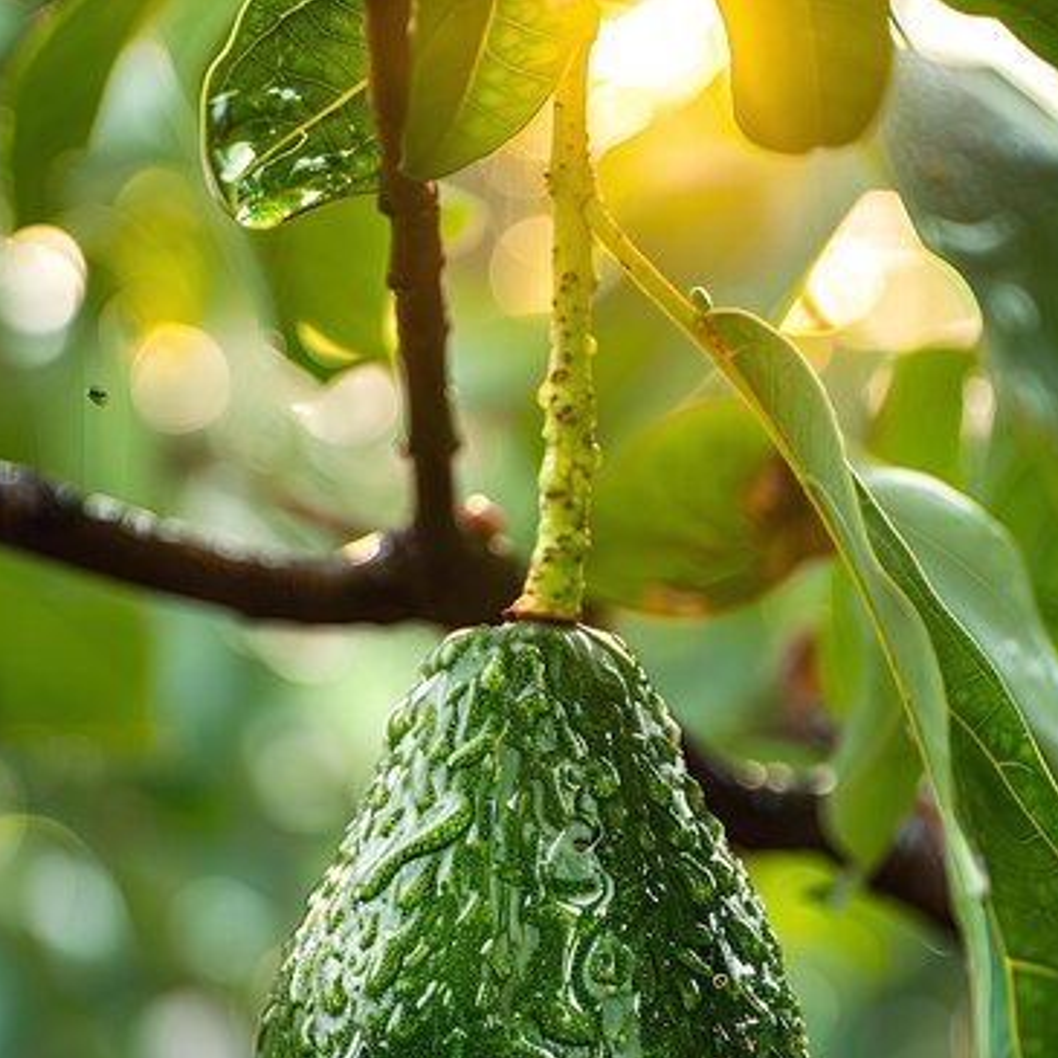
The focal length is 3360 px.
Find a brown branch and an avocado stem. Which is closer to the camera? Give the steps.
Brown branch: pixel (807, 833), depth: about 55.0 cm
Avocado stem: pixel (569, 369), depth: about 42.1 cm
Depths: 42.1 < 55.0
Closer to the camera: avocado stem
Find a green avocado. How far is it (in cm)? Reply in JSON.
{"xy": [531, 1053], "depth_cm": 41.2}
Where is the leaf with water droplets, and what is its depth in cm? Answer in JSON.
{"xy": [1010, 218], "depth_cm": 49.1}
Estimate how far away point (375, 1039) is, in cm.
41.8
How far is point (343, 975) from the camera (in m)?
0.425
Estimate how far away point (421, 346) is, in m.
0.431
